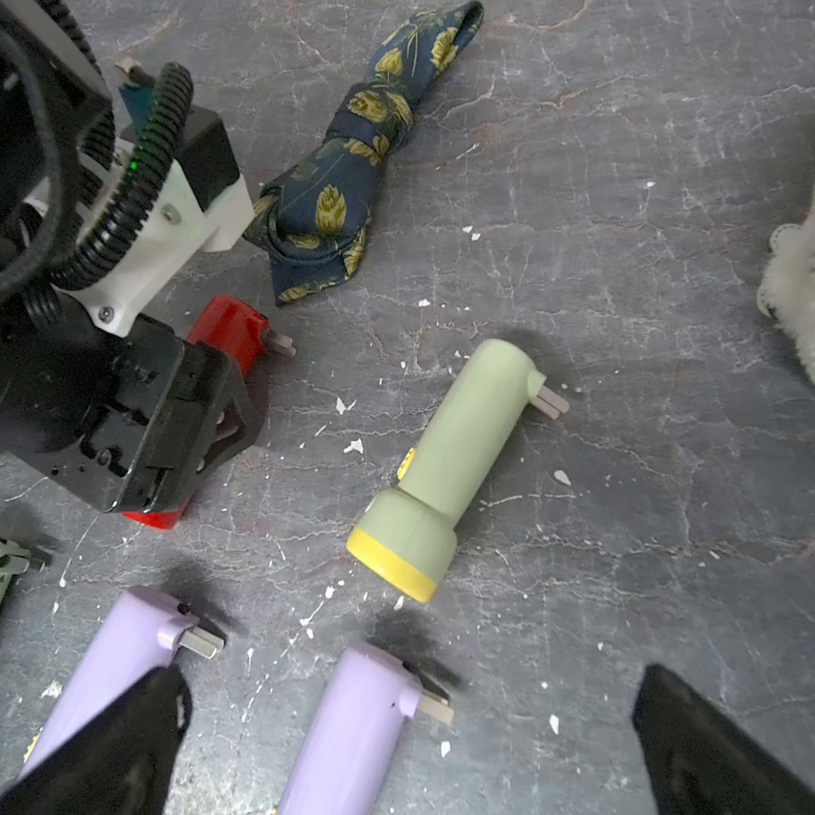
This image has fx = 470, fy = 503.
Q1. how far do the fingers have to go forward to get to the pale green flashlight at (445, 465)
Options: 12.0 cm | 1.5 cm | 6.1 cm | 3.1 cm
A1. 12.0 cm

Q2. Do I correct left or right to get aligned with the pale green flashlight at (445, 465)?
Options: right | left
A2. right

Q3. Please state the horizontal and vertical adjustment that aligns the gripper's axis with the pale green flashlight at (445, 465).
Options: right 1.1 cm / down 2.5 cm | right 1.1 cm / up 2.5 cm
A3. right 1.1 cm / down 2.5 cm

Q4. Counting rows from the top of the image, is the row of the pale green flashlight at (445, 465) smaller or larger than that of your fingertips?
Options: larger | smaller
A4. smaller

